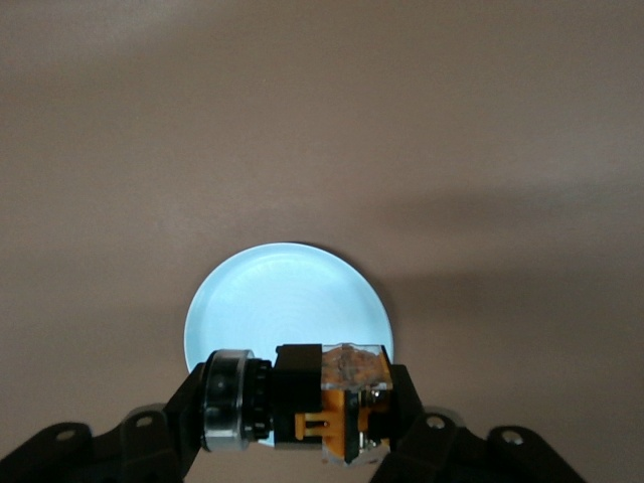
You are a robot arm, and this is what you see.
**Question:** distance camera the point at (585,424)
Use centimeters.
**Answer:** 34.2 centimeters.

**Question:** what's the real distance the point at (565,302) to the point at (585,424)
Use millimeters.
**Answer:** 111 millimeters.

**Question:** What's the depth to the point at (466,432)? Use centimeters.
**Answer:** 11.3 centimeters.

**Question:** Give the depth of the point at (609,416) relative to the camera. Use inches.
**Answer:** 13.4 inches.

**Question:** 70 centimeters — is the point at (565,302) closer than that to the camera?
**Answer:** Yes.

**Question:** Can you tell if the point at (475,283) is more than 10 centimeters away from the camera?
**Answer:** Yes.

